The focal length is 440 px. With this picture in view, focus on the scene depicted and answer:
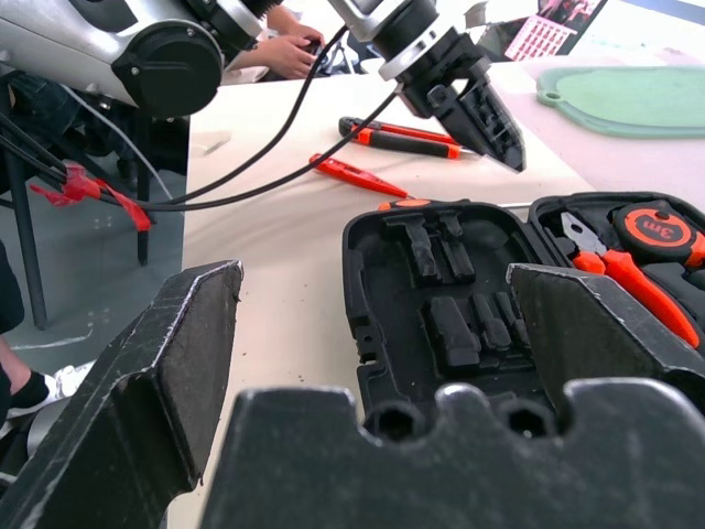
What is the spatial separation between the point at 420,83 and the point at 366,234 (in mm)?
117

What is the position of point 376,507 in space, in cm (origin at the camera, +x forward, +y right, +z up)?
(4.1, 0.3, -2.4)

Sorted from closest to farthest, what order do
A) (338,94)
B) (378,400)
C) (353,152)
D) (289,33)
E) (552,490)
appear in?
(552,490), (378,400), (353,152), (338,94), (289,33)

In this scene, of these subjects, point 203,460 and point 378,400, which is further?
point 378,400

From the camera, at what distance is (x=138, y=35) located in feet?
0.851

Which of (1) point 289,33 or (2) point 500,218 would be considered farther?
(1) point 289,33

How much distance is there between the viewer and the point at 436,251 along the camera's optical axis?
33.3cm

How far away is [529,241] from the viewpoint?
1.045ft

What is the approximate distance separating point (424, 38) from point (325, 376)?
0.230 m

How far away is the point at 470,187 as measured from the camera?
0.429 meters

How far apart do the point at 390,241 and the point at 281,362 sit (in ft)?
0.419

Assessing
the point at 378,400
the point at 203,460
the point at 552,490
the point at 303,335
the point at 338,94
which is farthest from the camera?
the point at 338,94

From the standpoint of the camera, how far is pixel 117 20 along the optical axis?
0.842 feet

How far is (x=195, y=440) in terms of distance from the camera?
0.068 meters

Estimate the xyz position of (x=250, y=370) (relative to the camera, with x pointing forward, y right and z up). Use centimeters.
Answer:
(27.6, -6.3, -6.9)

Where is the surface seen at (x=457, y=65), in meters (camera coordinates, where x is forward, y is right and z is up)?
(0.304, 0.075, 0.138)

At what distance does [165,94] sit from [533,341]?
279 mm

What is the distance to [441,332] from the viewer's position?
26.8 cm

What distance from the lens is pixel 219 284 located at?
8.9 centimetres

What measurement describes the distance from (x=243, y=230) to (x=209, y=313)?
12.15 inches

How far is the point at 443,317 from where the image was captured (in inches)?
10.81

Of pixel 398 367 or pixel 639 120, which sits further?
pixel 639 120

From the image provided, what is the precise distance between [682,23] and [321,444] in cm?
106.1
